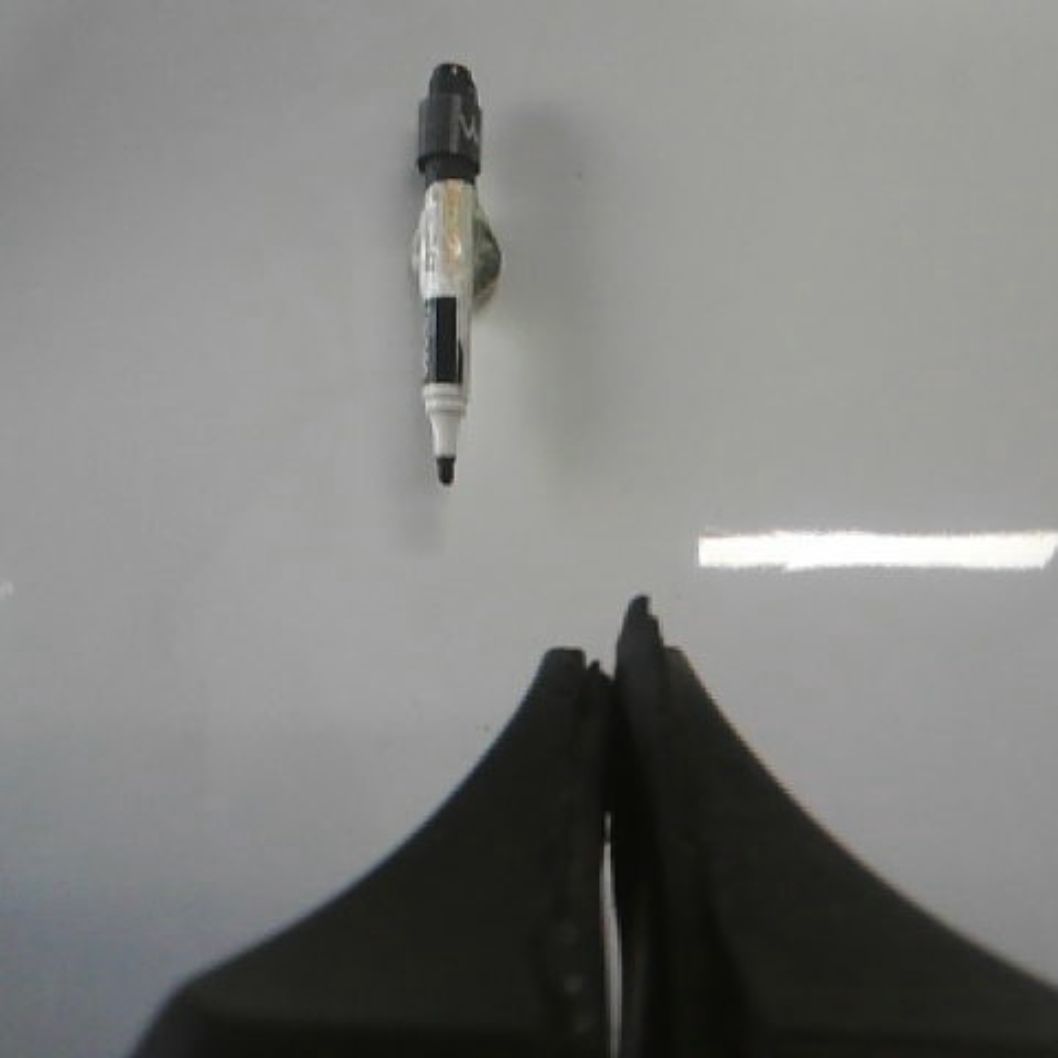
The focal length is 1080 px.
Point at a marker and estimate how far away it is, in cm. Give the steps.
Position in the image: (457, 254)
Edges: (455, 65), (455, 461)
Size in pixels = 461 − 65 = 396 px
True size ≈ 12.9 cm
Distance = focal length × true size / size in pixels = 1080 × 12.9 / 396 = 35.2 cm
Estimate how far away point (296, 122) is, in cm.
38.2
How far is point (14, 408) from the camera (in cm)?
36.7
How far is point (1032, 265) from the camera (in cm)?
36.8
